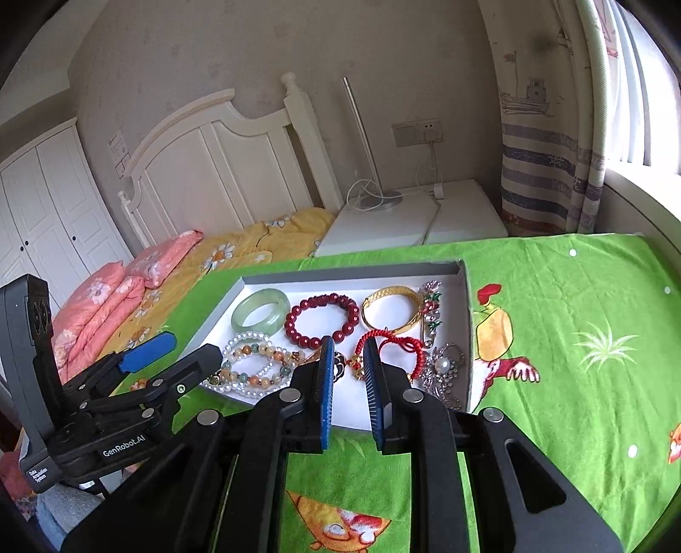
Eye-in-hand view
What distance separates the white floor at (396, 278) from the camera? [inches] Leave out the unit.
10.9
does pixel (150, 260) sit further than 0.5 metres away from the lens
Yes
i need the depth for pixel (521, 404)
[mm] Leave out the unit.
141
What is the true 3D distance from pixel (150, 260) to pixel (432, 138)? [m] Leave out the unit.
1.531
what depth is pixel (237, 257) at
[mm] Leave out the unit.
949
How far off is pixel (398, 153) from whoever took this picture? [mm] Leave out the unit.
873
